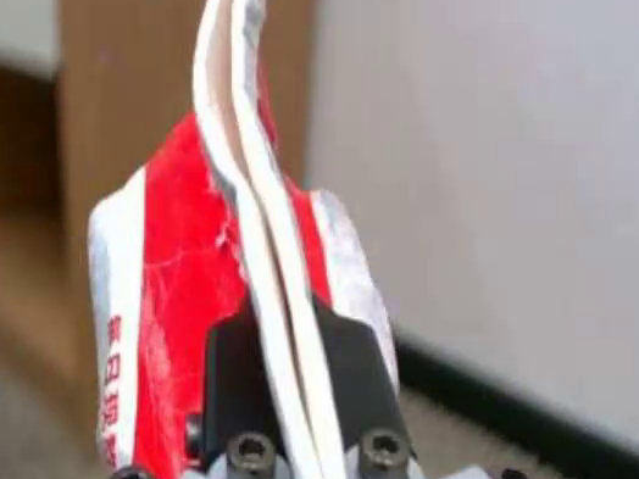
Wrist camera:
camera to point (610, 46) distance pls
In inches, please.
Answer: Roughly 22.7 in from the viewpoint.
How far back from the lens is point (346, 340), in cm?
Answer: 12.4 cm.
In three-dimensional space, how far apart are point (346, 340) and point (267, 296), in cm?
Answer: I'd say 1.9 cm.
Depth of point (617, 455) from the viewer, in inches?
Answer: That's 24.4 in.
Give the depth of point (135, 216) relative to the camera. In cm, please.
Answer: Approximately 16.7 cm.
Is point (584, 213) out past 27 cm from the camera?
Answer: yep
